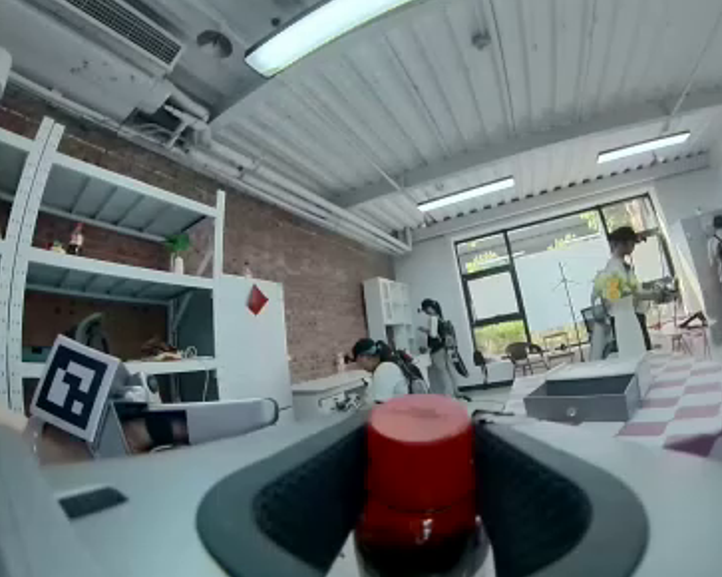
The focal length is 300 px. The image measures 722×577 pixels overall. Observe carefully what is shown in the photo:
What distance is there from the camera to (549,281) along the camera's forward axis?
4327mm

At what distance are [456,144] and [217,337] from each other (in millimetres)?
2885

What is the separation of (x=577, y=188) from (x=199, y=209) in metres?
5.160

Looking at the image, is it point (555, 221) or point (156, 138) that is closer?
point (156, 138)

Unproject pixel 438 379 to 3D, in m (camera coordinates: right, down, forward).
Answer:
(1.134, 1.385, 4.369)

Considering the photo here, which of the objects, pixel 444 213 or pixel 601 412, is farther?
pixel 444 213

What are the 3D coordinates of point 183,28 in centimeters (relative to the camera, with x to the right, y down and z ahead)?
(-120.1, -156.7, 141.7)

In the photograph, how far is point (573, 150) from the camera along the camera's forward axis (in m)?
3.016

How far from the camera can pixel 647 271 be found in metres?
3.576

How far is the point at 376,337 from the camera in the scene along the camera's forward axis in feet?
14.020

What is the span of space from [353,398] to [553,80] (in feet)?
11.263

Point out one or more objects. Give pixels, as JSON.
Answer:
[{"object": "small bottle", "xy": [424, 544]}]

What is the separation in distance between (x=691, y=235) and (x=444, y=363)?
4.229m

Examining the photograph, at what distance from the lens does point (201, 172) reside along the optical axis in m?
2.487

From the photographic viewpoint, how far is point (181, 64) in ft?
5.557

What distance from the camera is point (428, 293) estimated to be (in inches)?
206.15

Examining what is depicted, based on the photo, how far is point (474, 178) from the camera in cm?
372.9

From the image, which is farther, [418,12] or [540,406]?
[418,12]
